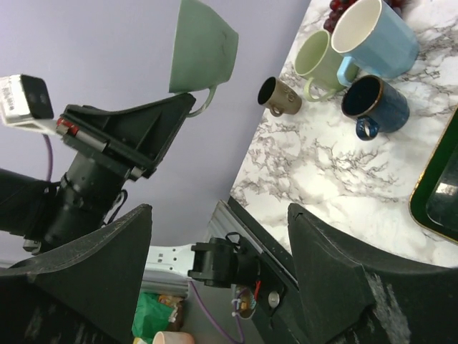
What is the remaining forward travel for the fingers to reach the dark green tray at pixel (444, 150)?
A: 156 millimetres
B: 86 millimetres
A
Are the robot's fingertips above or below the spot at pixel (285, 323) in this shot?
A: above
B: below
A
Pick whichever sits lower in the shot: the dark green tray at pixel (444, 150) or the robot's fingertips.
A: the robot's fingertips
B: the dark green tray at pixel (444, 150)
A
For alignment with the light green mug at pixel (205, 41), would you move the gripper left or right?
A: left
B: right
A
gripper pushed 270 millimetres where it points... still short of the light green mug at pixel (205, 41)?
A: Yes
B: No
B
